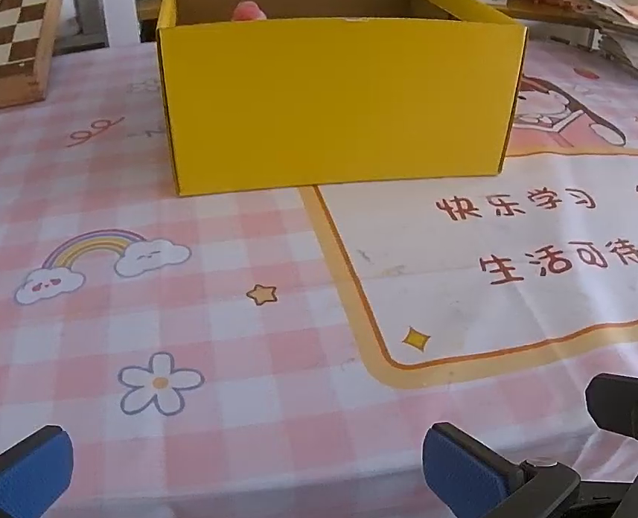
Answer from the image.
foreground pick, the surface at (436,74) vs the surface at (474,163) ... the surface at (436,74)
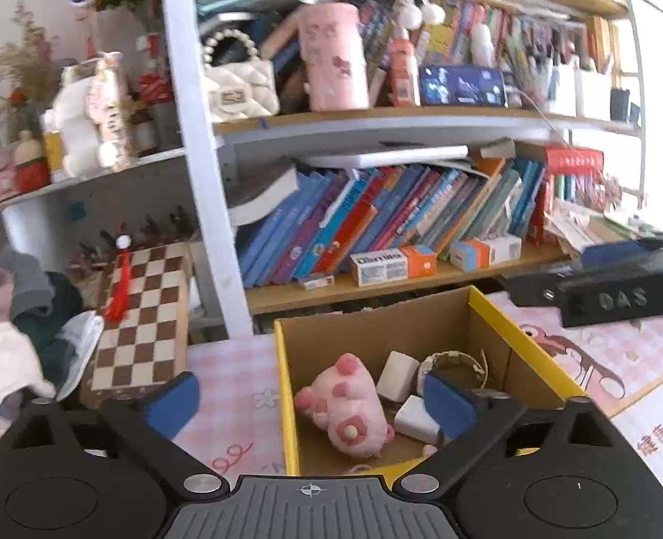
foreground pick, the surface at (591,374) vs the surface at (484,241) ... the surface at (591,374)
